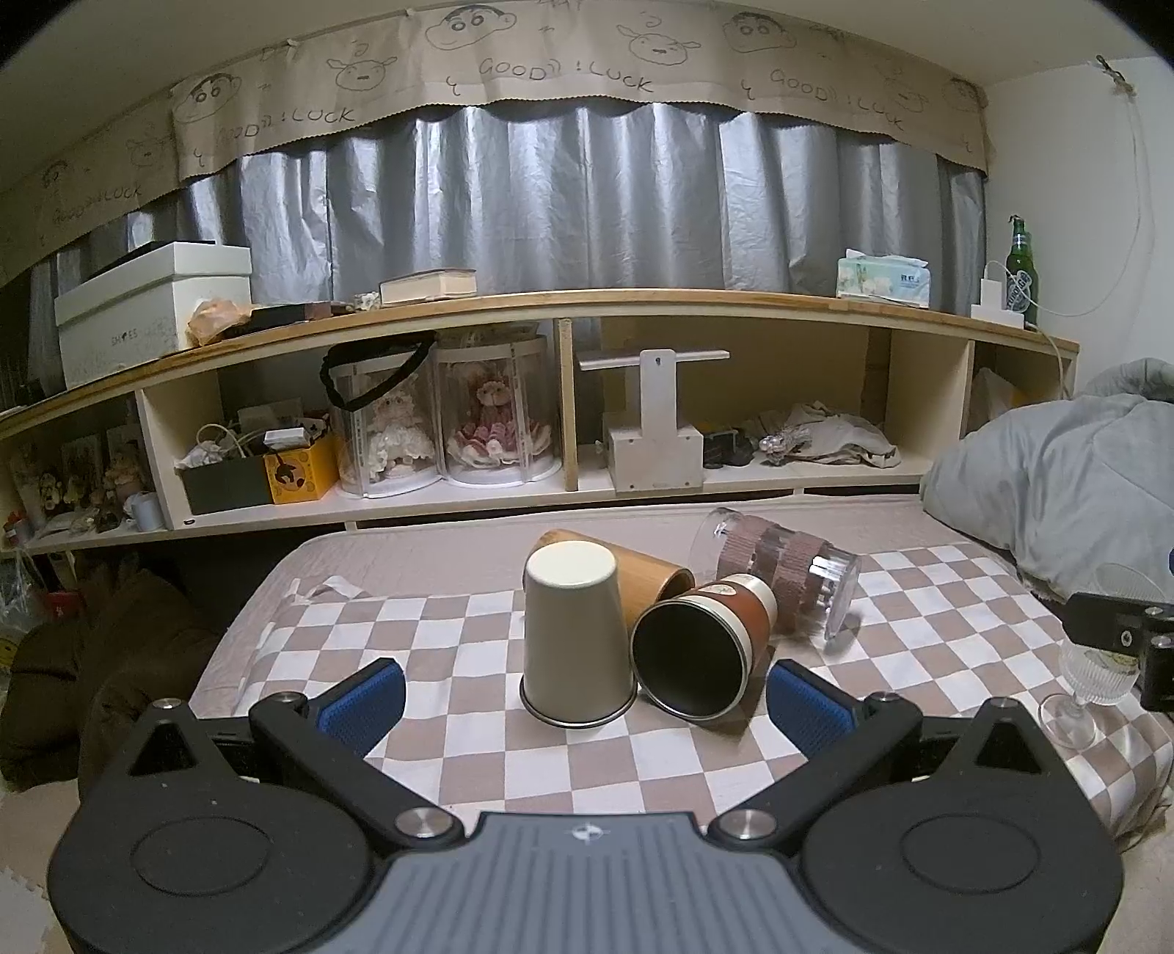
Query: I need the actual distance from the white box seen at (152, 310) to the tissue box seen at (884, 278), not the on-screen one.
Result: 122.7 centimeters
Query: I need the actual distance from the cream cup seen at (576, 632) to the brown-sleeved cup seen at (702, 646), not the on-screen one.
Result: 8.6 centimeters
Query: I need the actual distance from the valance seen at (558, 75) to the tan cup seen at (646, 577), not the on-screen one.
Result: 94.9 centimeters
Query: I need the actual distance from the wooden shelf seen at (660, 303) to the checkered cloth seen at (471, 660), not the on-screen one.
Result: 53.0 centimeters
